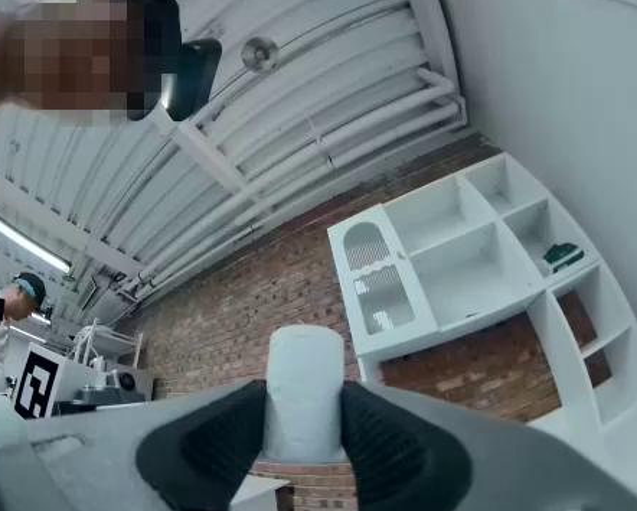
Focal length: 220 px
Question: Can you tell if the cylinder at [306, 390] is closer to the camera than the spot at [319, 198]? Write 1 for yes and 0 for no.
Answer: 1

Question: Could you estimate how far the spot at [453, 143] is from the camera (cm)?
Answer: The spot at [453, 143] sits about 156.1 cm away.

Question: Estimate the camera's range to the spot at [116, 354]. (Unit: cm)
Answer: Somewhere near 238.9 cm.

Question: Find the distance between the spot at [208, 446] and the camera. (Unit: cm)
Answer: Estimated at 5.5 cm.

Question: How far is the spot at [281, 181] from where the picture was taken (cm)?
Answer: Maybe 176.1 cm.

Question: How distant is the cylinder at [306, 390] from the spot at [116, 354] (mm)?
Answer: About 4102 mm, straight-line.

